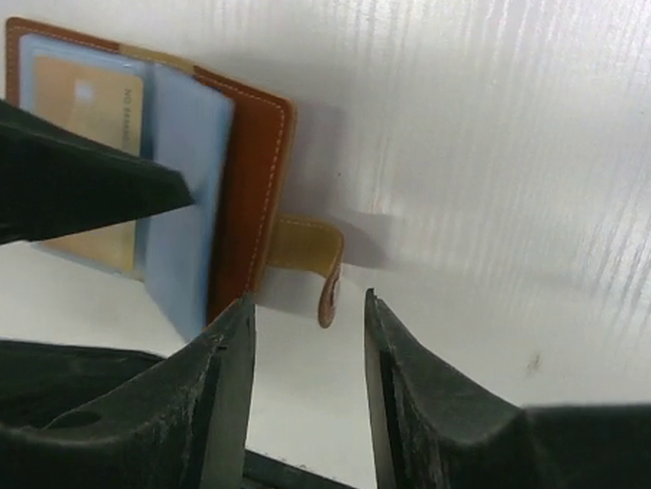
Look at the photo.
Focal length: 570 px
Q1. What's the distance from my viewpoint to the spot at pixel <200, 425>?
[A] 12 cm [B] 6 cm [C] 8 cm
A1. C

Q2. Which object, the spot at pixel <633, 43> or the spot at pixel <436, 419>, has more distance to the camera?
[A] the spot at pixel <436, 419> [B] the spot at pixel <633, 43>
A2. B

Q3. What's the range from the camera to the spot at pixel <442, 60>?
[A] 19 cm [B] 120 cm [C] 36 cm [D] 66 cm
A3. A

